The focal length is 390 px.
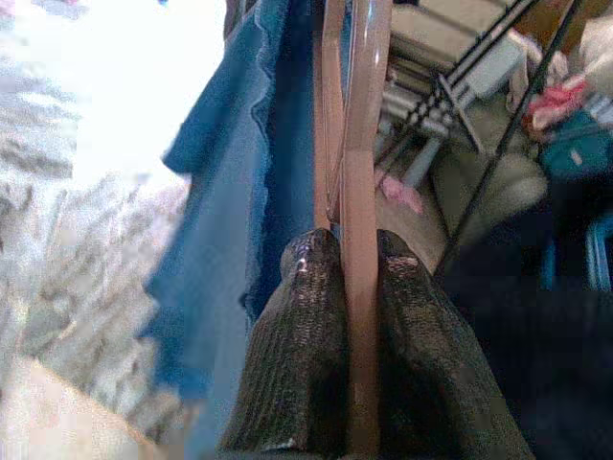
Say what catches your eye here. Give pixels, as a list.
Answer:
- pinkish-brown hanger (356, 192)

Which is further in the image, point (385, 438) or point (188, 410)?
point (188, 410)

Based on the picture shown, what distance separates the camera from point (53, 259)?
883 mm

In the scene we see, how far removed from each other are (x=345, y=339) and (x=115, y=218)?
1.09 meters

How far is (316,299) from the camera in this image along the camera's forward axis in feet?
0.21

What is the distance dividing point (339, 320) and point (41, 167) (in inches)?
48.54

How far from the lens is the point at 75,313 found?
82.0 centimetres

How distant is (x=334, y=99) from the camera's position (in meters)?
0.14

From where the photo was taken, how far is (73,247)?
0.92m

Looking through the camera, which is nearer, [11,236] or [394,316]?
[394,316]

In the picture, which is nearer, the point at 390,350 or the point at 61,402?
the point at 390,350

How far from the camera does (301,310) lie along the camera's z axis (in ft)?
0.21

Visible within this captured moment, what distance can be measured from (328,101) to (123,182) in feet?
3.68

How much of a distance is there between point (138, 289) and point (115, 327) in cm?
10.5

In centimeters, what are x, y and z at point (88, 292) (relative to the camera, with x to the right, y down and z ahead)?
(-48.8, 15.1, 86.3)

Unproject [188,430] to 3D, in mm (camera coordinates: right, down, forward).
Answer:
(-232, 402, 756)

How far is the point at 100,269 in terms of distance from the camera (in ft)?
2.98

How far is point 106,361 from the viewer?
78.2 cm
